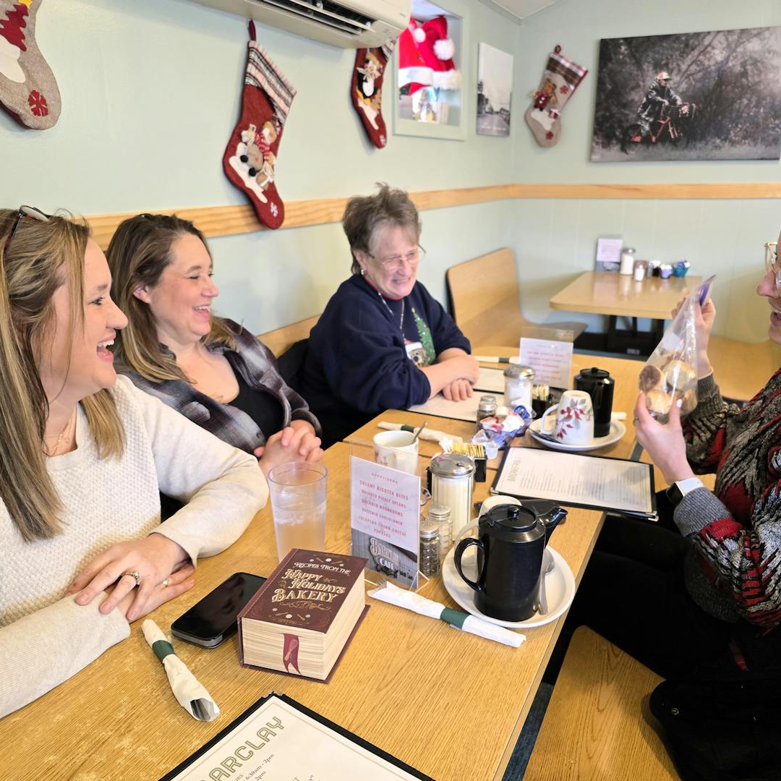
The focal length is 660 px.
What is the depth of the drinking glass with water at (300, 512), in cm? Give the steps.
Edges: (295, 461), (307, 549)
Real span ≈ 14.7 cm
Span in the image = √((307 − 295)² + (549 − 461)²) = 89 px
Depth = focal length × real span ÷ span in the image = 660 × 14.7 ÷ 89 = 109.0 cm
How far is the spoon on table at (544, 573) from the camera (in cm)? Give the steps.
Edges: (549, 549), (541, 615)
Real span ≈ 10.2 cm
Span in the image = √((549 − 541)² + (615 − 549)²) = 66 px
Depth = focal length × real span ÷ span in the image = 660 × 10.2 ÷ 66 = 102.0 cm
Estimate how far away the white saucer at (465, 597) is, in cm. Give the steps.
Edges: (444, 588), (576, 586)
Real span ≈ 20.0 cm
Span in the image = √((576 − 444)² + (588 − 586)²) = 132 px
Depth = focal length × real span ÷ span in the image = 660 × 20.0 ÷ 132 = 100.0 cm
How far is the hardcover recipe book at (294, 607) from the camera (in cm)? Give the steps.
Edges: (301, 549), (302, 677)
Real span ≈ 16.5 cm
Span in the image = √((302 − 301)² + (677 − 549)²) = 128 px
Depth = focal length × real span ÷ span in the image = 660 × 16.5 ÷ 128 = 85.1 cm
